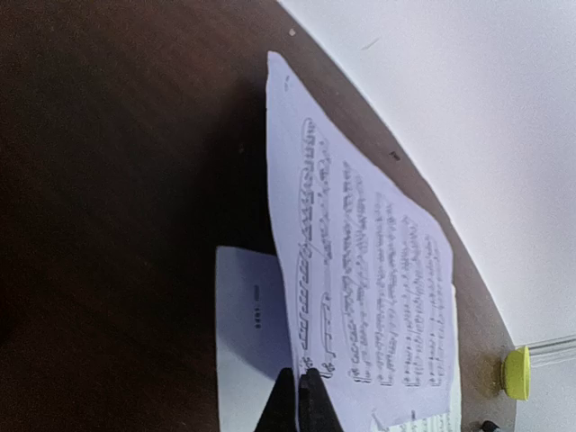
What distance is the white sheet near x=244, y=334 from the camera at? 12.7 centimetres
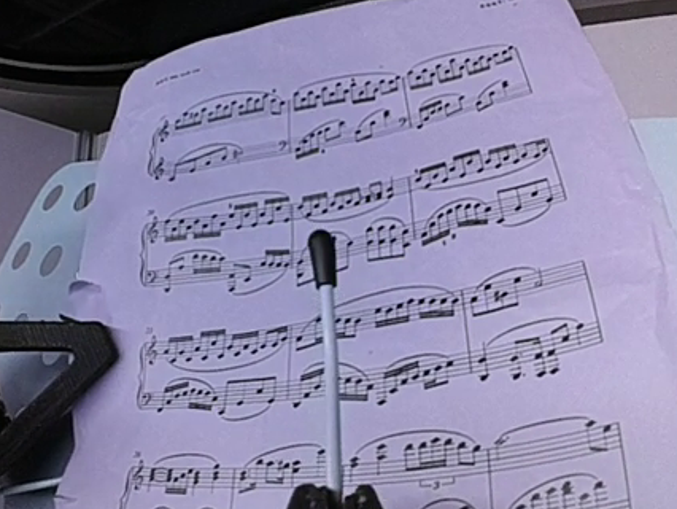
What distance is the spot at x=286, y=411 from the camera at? 16.7 centimetres
